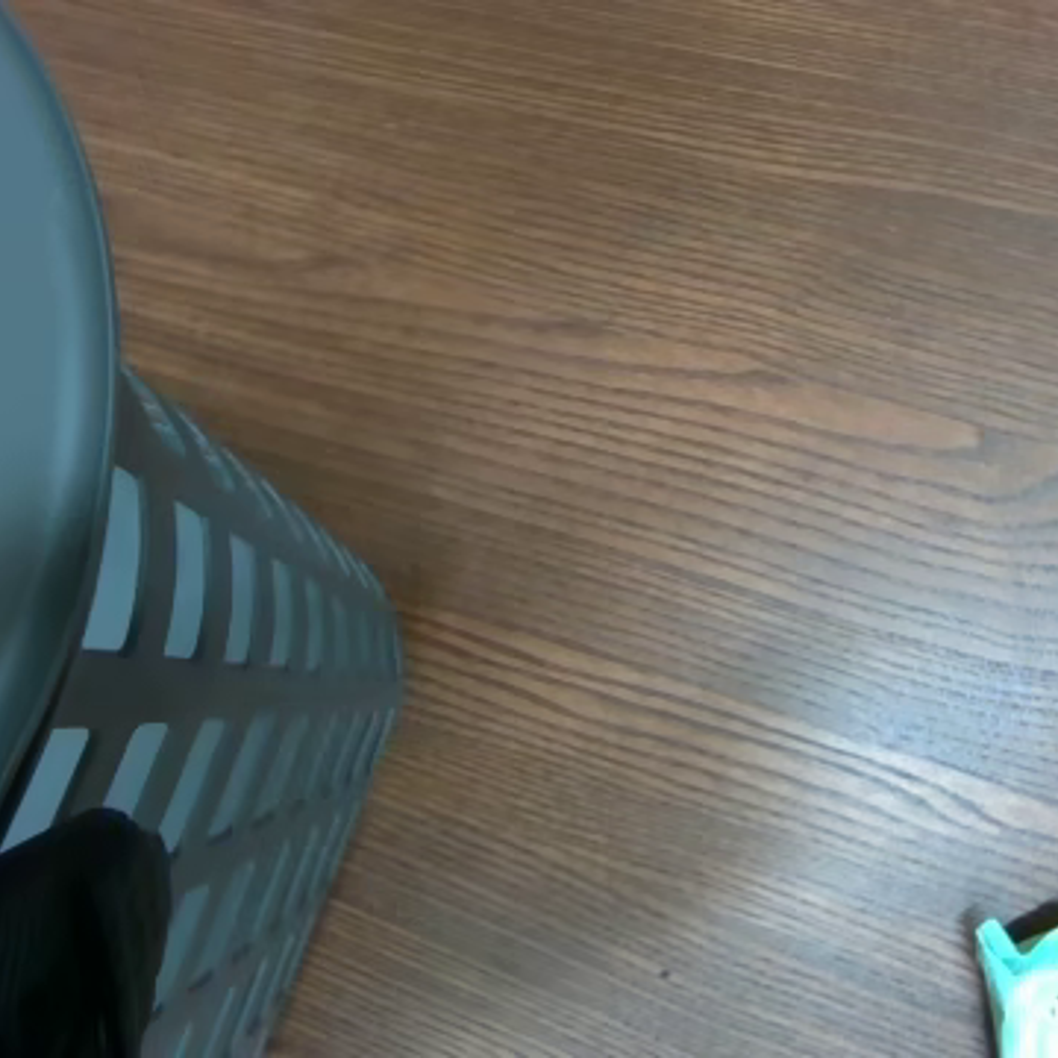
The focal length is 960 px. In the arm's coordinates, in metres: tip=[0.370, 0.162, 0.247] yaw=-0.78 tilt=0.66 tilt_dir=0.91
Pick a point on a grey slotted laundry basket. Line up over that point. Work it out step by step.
Grey slotted laundry basket: pixel (24, 621)
Going straight down, the gripper lands at: (671, 766)
Offset right in the image ≈ -0.049 m
Offset up in the image ≈ 0.022 m
Image right, in the arm's axes = (cos(yaw), sin(yaw)) = (cos(-0.78), sin(-0.78)) = (0.711, -0.703)
Image up, in the arm's axes = (-sin(yaw), cos(yaw)) = (0.703, 0.711)
Move = offset right × image right + offset up × image up = -0.049 × (0.711, -0.703) + 0.022 × (0.703, 0.711) = (-0.019, 0.050) m
New position = tip + move = (0.370, 0.162) + (-0.019, 0.050) = (0.351, 0.212) m
Distance to move = √((-0.019)² + 0.050²) = 0.053 m
Lined up before the move (within 0.02 m)? 0.053 ≥ 0.02, so no
